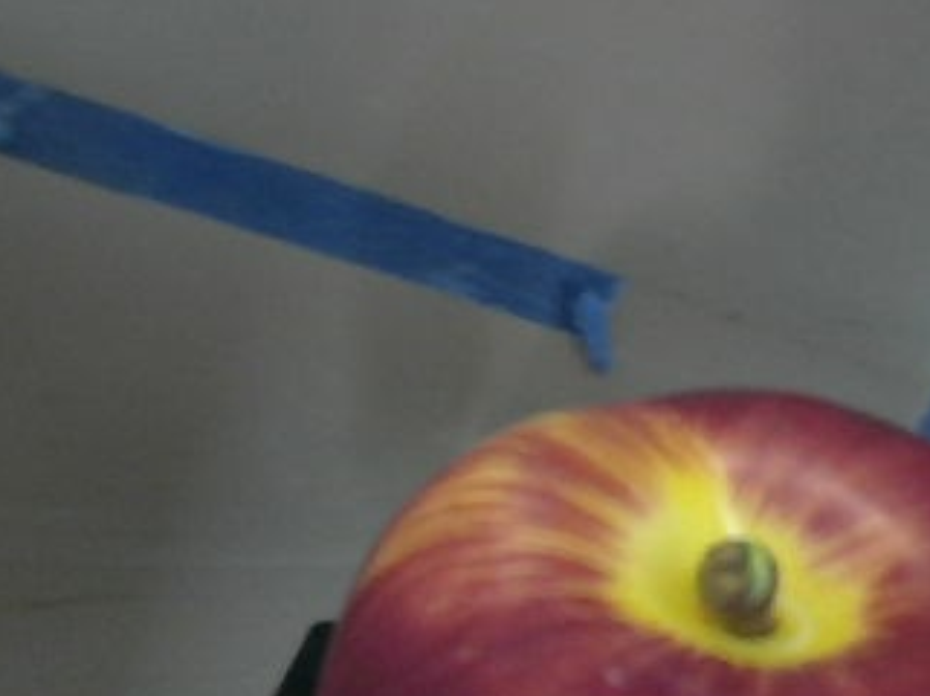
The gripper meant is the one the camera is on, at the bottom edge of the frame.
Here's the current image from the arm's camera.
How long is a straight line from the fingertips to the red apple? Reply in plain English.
The straight-line distance between the gripper tips and the red apple is 0.041 m.
